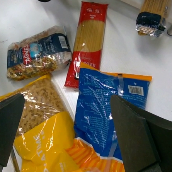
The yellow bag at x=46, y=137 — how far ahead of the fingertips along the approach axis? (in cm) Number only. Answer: 3.9
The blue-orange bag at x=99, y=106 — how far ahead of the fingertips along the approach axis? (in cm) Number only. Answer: 9.6
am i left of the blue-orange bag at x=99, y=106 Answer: Yes.
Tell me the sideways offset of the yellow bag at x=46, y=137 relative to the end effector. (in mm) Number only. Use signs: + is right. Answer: -55
